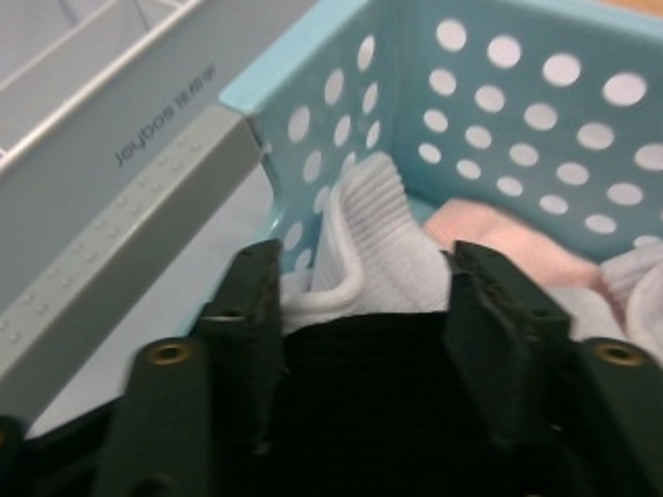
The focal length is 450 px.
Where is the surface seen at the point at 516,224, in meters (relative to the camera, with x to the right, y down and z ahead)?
(0.064, -0.008, 0.155)

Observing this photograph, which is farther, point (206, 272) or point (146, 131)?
point (206, 272)

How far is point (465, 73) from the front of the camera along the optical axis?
5.04 inches

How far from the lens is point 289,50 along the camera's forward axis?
104 millimetres

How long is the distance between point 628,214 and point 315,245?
0.094 meters

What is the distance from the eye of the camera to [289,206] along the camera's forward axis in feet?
0.405

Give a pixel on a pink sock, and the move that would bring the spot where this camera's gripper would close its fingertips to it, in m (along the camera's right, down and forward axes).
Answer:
(512, 243), offset (0.053, -0.010, 0.039)

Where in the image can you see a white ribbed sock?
(371,243)

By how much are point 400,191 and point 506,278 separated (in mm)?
65

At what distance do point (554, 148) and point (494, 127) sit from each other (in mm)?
18

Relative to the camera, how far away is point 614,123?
0.375 feet

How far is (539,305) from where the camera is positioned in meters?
0.076

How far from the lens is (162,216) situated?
0.087 m

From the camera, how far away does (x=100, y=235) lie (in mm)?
83

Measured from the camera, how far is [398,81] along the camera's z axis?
13.9 centimetres

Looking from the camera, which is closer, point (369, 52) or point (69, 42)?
point (369, 52)

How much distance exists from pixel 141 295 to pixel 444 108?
0.342 feet

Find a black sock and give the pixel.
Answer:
(361, 404)

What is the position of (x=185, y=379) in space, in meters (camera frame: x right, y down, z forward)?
(-0.020, 0.018, 0.063)
